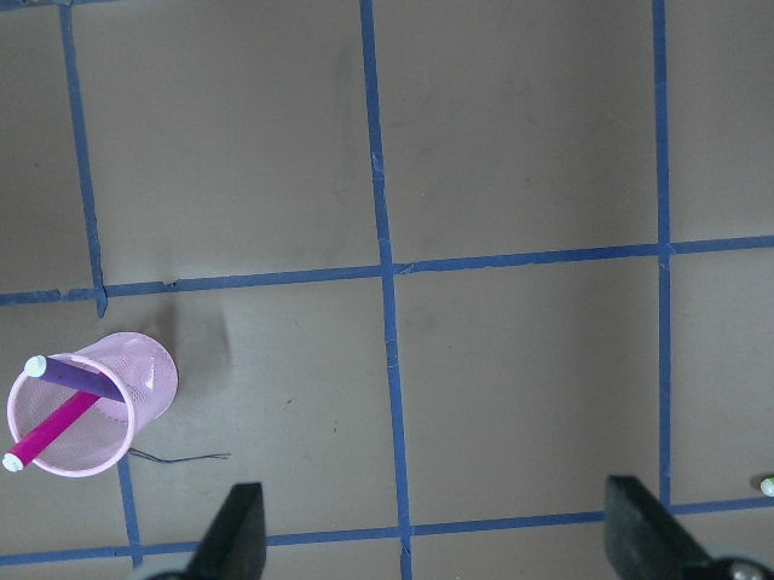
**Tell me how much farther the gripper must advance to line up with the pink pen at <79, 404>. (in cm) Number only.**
24.9

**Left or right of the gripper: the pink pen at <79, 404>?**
left

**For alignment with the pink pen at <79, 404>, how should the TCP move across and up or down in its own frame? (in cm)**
left by 24.2, down by 5.5

